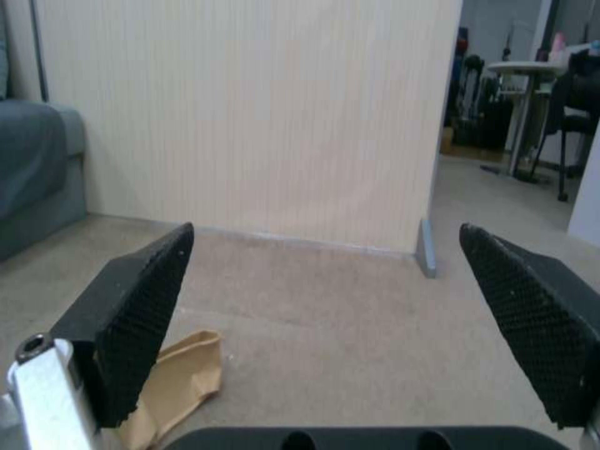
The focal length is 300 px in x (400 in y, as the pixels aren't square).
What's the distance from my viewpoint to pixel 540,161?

10.0ft

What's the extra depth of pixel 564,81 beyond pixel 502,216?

1.5ft

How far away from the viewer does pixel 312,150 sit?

3.4ft

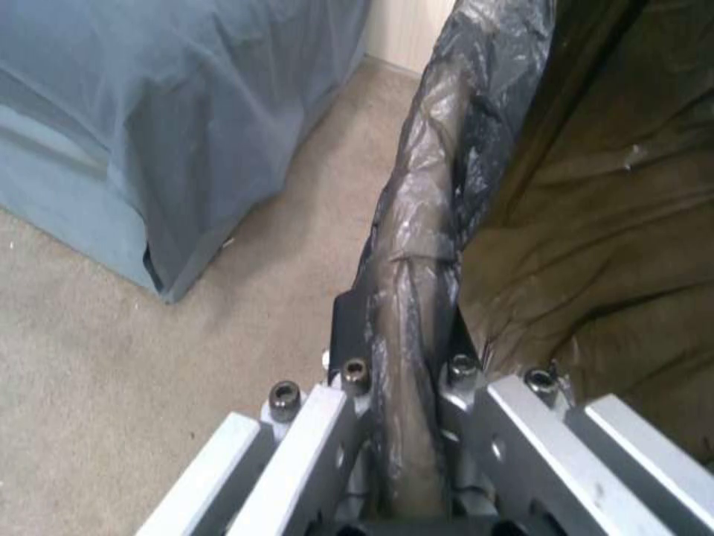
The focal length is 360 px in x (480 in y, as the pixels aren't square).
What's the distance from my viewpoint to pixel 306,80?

1.7ft

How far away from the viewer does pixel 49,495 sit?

1.2ft

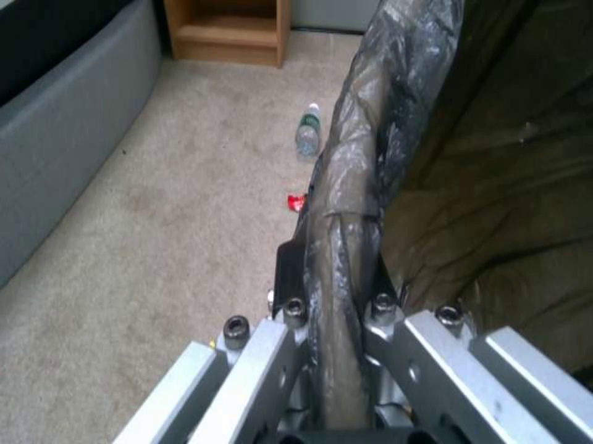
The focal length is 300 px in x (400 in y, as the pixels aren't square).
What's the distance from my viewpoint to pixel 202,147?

2.4ft

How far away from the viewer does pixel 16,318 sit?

1.5ft

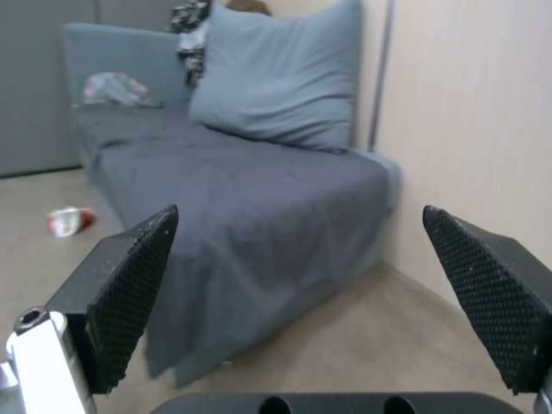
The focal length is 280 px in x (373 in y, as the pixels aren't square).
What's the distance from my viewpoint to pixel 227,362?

2.1ft

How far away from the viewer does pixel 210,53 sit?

3.7ft

